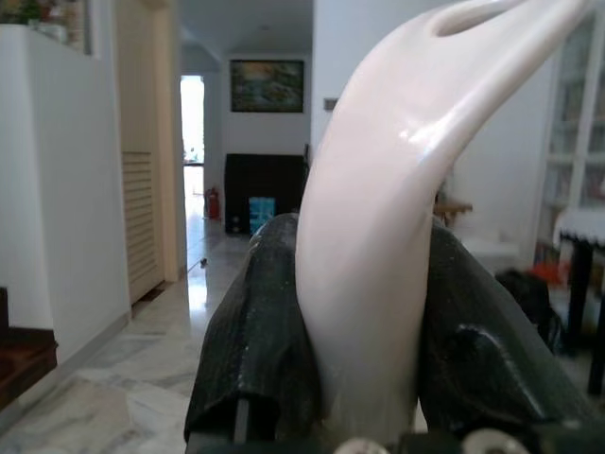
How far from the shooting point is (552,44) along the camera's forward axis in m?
0.071

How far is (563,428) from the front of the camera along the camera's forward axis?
72mm

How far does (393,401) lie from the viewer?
0.065m

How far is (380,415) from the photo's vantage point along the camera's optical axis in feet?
0.215

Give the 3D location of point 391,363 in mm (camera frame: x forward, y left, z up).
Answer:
(61, -14, -23)

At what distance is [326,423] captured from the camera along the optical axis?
6.6cm

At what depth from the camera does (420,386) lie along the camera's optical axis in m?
0.065

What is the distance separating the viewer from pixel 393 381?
0.063 meters

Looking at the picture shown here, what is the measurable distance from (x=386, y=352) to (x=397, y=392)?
0.033 ft

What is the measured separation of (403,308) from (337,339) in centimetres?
1.1

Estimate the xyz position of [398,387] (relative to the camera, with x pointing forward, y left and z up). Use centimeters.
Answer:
(6.4, -1.6, -2.8)

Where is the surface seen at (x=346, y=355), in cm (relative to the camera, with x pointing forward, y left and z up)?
(6.0, -0.7, -2.1)

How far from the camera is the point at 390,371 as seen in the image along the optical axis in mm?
62

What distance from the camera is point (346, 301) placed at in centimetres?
5.6

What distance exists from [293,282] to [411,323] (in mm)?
20
